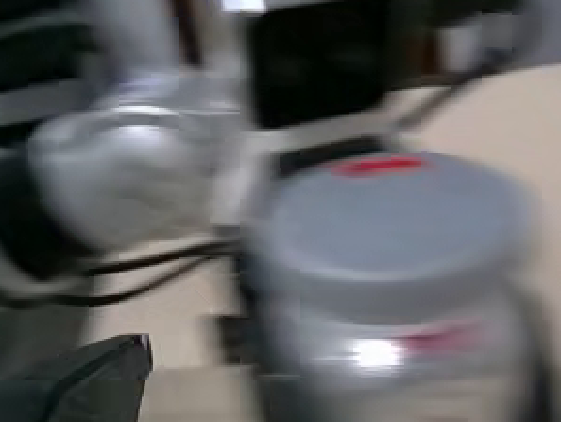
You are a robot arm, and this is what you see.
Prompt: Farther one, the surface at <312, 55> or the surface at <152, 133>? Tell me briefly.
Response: The surface at <152, 133> is the more distant one.

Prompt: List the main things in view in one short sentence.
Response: A jar with a grey lid, a silver-white piece of machinery, black cables and a dark boxy object are on or around a beige surface.

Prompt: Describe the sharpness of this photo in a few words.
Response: Blurry, with heavy motion blur

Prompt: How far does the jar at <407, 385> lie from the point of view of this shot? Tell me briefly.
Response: Roughly 12.3 cm from the viewpoint.

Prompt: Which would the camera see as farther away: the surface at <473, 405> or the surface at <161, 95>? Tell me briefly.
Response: I think the surface at <161, 95>.

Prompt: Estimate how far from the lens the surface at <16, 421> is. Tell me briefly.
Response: 7.1 cm from the camera.

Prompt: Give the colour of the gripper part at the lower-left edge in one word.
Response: Black

